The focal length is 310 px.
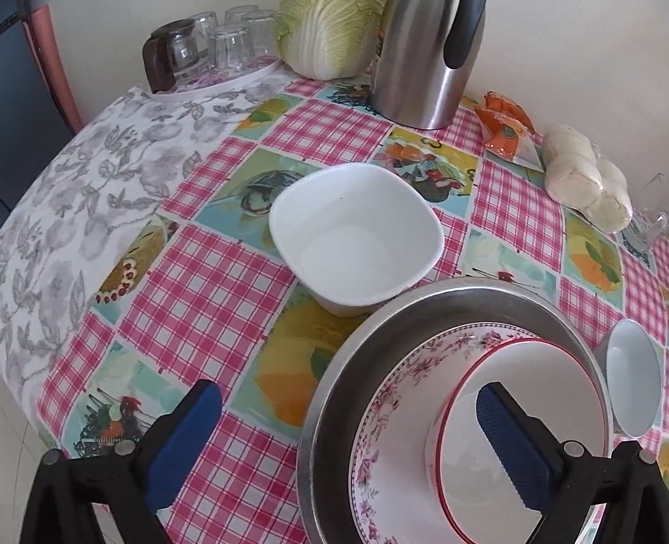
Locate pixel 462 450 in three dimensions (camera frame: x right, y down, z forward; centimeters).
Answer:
(8.5, 11.8, 16.6)

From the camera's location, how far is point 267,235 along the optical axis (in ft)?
0.887

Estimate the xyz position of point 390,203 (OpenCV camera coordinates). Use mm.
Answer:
(45, -55, 239)

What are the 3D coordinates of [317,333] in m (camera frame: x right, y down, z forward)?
(-0.013, 0.047, 0.231)

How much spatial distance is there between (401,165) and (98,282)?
1.129ft

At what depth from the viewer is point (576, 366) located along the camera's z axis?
0.128 metres

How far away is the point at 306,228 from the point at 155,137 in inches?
11.19

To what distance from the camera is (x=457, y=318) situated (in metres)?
0.182

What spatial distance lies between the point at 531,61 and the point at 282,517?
2.173 ft

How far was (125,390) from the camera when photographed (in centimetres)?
19.6

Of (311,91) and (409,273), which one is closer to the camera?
(409,273)

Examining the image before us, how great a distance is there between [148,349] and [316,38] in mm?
407

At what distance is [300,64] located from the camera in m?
0.370

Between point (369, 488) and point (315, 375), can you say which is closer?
point (369, 488)

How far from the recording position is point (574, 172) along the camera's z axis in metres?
0.274

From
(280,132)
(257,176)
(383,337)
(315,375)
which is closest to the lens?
(383,337)

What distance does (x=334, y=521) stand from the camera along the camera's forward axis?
0.119 meters

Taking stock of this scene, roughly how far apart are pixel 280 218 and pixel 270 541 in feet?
0.759

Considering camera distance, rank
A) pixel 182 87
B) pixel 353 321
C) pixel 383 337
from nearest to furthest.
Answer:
pixel 383 337
pixel 353 321
pixel 182 87

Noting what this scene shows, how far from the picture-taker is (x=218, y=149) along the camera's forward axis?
0.326 meters

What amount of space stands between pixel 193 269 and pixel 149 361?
89 millimetres

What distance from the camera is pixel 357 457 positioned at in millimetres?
139

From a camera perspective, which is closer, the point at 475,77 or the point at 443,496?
the point at 443,496
